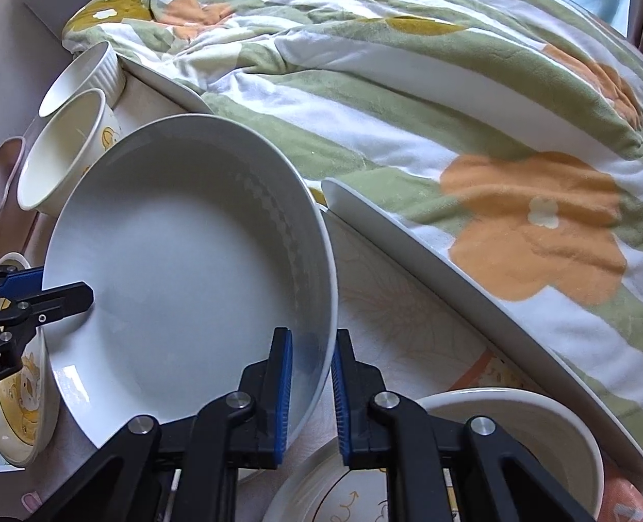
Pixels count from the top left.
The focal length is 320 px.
Question: Which of the spot at (379, 331) and the spot at (509, 206) is at the front, depth-wise?
Answer: The spot at (379, 331)

Question: What distance is there between the spot at (112, 67) and the spot at (507, 49)? Give it in mm.
Answer: 515 millimeters

Question: For this image, is the spot at (112, 67) less than 100 millimeters away from the camera? (yes/no)
Answer: No

Question: How far into the scene is the spot at (389, 428), counting from the camera? Give it in mm.
Answer: 68 millimeters

Question: Order the white bowl at (540, 427) and the spot at (507, 49) by distance to the camera: which is closest?
Answer: The white bowl at (540, 427)

Question: From this vantage point, how far off is the spot at (412, 481)? Give it in mm.
Answer: 49 millimeters

